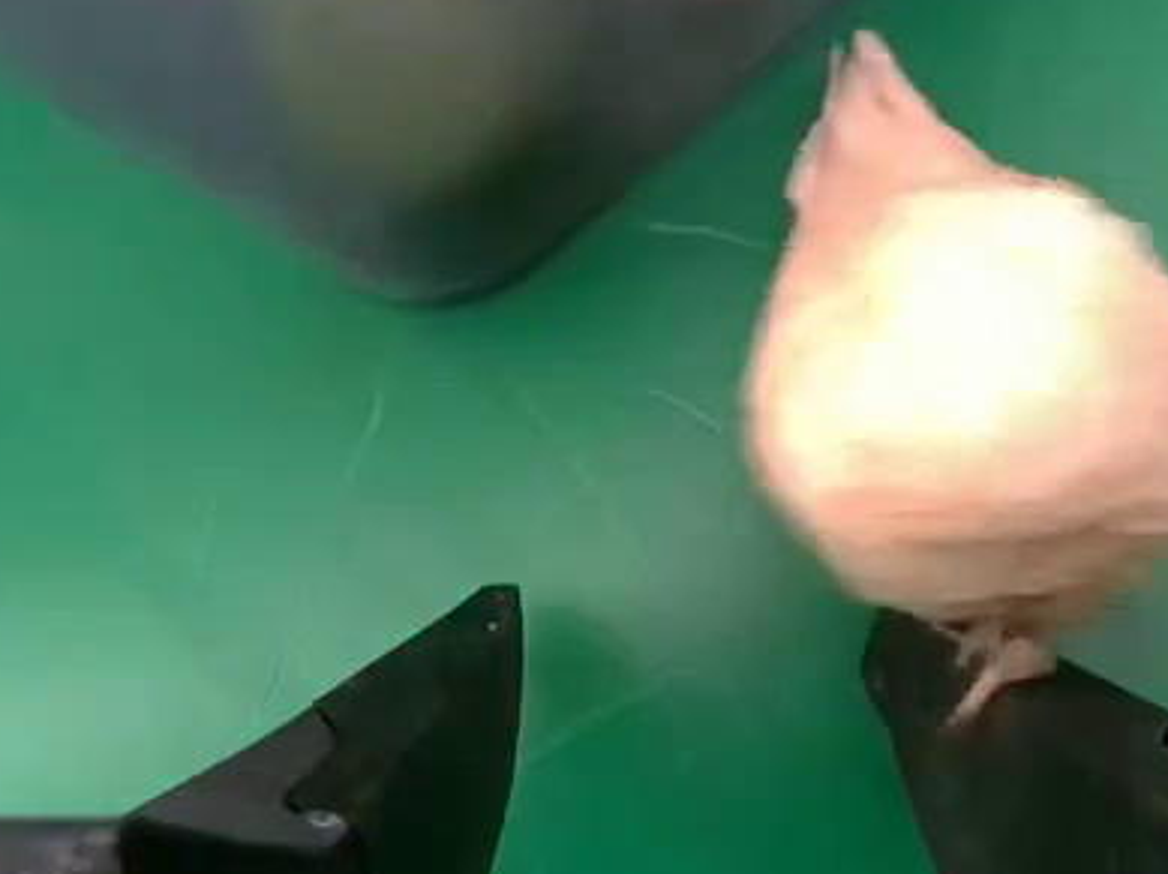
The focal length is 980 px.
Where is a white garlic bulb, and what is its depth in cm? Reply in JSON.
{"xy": [995, 437], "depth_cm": 7.6}
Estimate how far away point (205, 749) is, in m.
0.12
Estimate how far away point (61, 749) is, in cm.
12.9
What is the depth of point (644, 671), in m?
0.12
